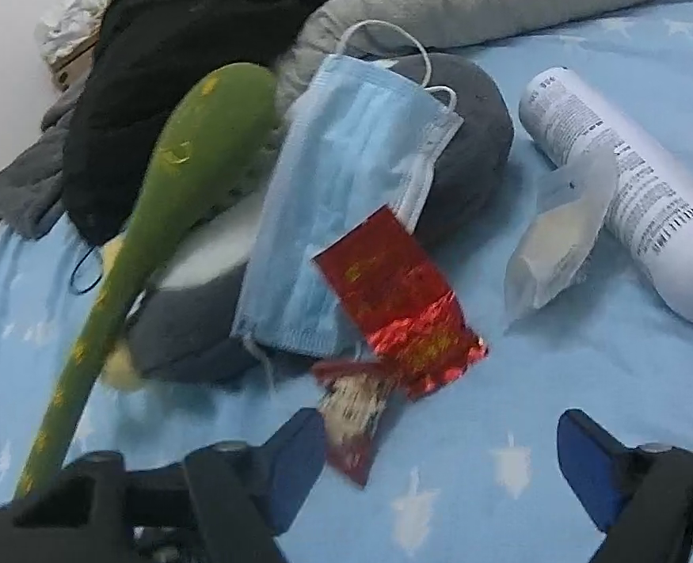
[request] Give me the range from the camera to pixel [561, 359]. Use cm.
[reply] 29.9 cm.
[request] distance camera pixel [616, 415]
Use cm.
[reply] 26.2 cm.
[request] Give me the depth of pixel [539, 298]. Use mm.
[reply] 291 mm.
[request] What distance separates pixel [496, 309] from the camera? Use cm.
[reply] 34.1 cm.
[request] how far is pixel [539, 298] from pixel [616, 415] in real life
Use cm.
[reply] 7.2 cm.
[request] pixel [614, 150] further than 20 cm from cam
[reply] Yep.
